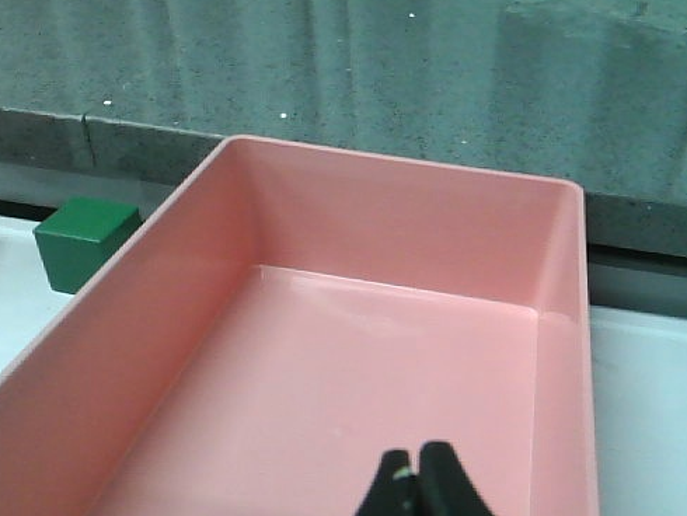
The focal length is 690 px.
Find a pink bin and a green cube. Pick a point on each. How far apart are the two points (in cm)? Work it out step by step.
Pink bin: pixel (321, 309), depth ≈ 48.1 cm
Green cube: pixel (77, 239), depth ≈ 45.6 cm
Offset in the image plane ≈ 16.3 cm
Depth offset = 48.1 − 45.6 = 2.5 cm
Total distance = √(offset in the image plane² + depth offset²) = √(16.3² + 2.5²) = 16.5 cm
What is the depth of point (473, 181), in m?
0.45
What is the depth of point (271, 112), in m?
0.52
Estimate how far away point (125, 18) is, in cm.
67.0
